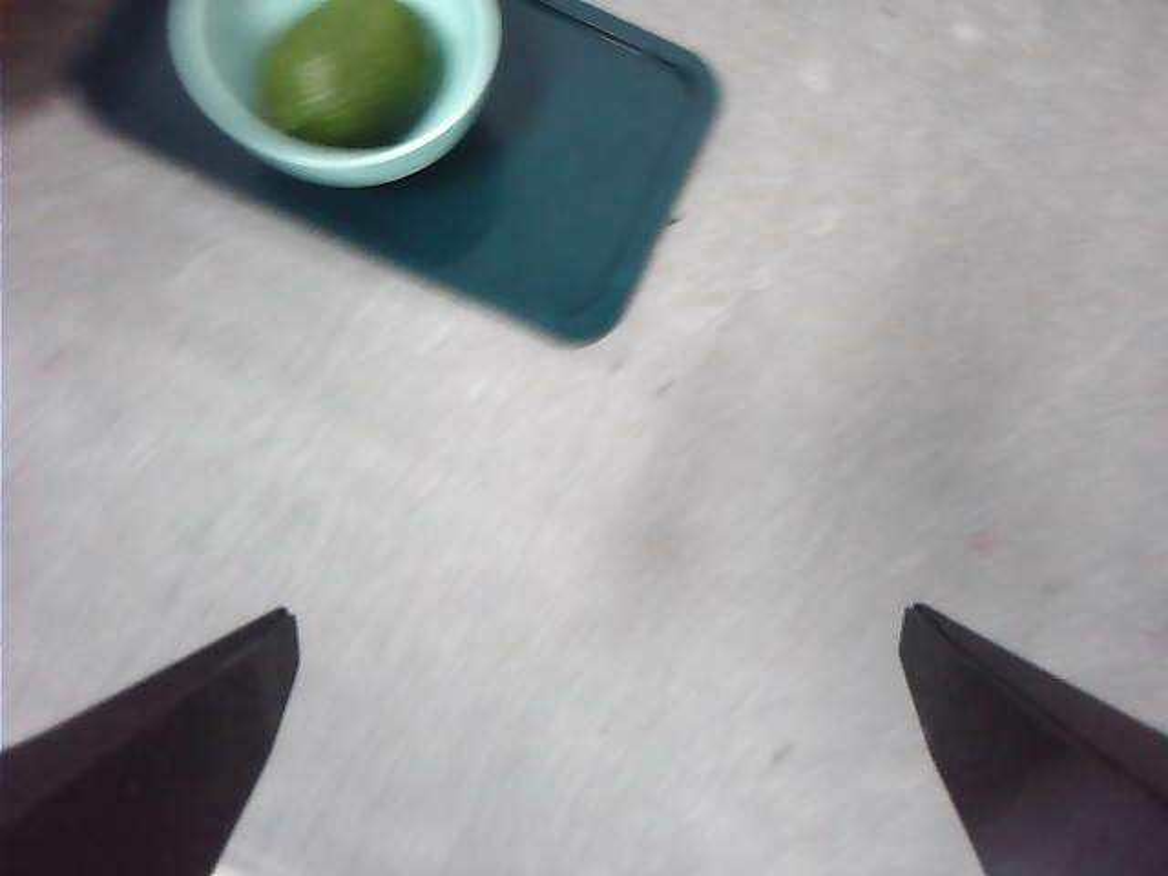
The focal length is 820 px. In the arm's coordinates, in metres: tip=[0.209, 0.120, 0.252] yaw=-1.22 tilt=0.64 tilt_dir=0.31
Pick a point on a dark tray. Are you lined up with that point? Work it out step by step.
Dark tray: at (575, 181)
Spot straight below the gripper: (576, 654)
Offset right in the picture ~ -0.003 m
Offset up in the picture ~ 0.217 m
Picture right, in the arm's axes = (cos(yaw), sin(yaw)) = (cos(-1.22), sin(-1.22)) = (0.344, -0.939)
Picture up, in the arm's axes = (-sin(yaw), cos(yaw)) = (0.939, 0.344)
Move = offset right * picture right + offset up * picture up = -0.003 * (0.344, -0.939) + 0.217 * (0.939, 0.344) = (0.203, 0.077) m
New position = tip + move = (0.209, 0.120) + (0.203, 0.077) = (0.412, 0.197) m
Distance to move = sqrt(0.203**2 + 0.077**2) = 0.217 m
Lined up (within 0.02 m)? 0.217 >= 0.02, so no
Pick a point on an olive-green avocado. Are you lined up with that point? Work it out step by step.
Olive-green avocado: at (347, 68)
Spot straight below the gripper: (576, 654)
Offset right in the picture ~ -0.097 m
Offset up in the picture ~ 0.227 m
Picture right, in the arm's axes = (cos(yaw), sin(yaw)) = (cos(-1.22), sin(-1.22)) = (0.344, -0.939)
Picture up, in the arm's axes = (-sin(yaw), cos(yaw)) = (0.939, 0.344)
Move = offset right * picture right + offset up * picture up = -0.097 * (0.344, -0.939) + 0.227 * (0.939, 0.344) = (0.180, 0.169) m
New position = tip + move = (0.209, 0.120) + (0.180, 0.169) = (0.389, 0.289) m
Distance to move = sqrt(0.180**2 + 0.169**2) = 0.247 m
Lined up (within 0.02 m)? 0.247 >= 0.02, so no
